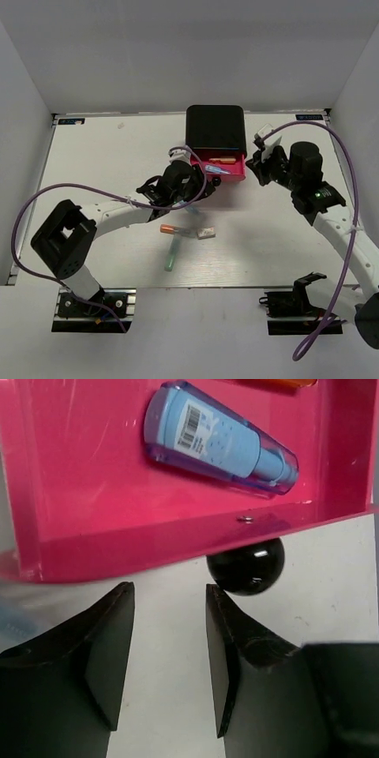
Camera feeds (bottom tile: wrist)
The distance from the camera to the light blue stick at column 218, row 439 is 124 mm.
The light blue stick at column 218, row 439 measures 26 mm across.
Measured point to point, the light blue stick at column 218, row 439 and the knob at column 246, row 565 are 47 mm apart.
